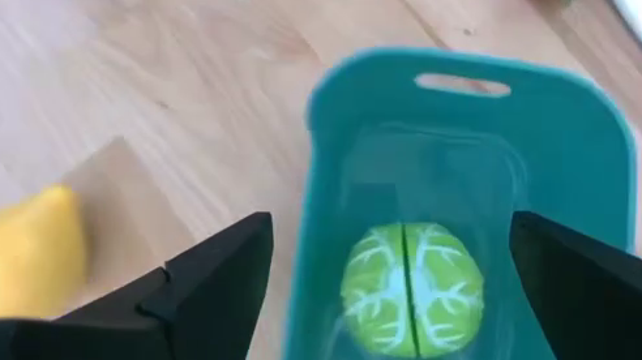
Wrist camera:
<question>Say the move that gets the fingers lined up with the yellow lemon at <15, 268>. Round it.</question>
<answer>0.13 metres left / 0.03 metres down</answer>
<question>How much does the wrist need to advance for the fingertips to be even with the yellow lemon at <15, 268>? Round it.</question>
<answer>0.03 metres</answer>
